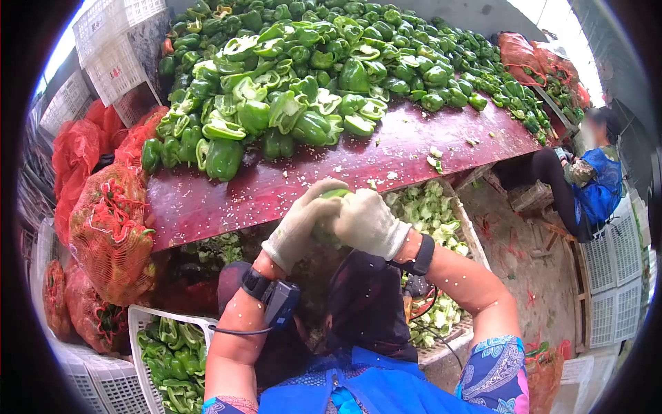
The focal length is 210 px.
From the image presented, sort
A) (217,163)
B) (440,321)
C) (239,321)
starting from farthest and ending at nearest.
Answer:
1. (440,321)
2. (217,163)
3. (239,321)

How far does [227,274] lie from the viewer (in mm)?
319

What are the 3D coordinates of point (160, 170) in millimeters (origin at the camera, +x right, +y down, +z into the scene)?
(-573, -99, 481)

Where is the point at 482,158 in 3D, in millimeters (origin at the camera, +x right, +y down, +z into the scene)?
(489, -152, 613)

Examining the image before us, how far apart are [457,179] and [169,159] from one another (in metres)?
1.133

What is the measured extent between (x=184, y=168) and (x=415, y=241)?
0.621 meters

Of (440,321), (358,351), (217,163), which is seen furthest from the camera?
(440,321)

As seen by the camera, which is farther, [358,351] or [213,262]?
[213,262]

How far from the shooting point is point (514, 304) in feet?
0.724

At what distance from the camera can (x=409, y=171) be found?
55.1 centimetres

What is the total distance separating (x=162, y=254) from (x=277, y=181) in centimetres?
52.2

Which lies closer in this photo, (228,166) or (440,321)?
(228,166)

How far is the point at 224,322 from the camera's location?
0.816 feet

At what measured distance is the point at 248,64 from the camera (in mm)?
507

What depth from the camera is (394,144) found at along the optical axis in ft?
1.936

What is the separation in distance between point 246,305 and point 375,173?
419 mm

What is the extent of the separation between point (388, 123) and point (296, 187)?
36.1 cm

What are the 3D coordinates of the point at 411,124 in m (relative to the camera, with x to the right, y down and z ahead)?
(0.230, -0.258, 0.643)

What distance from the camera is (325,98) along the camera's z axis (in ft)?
1.799

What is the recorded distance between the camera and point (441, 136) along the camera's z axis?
0.633 metres

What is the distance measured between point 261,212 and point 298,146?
0.663 feet

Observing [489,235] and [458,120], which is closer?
[458,120]

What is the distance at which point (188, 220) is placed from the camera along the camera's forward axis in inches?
16.95
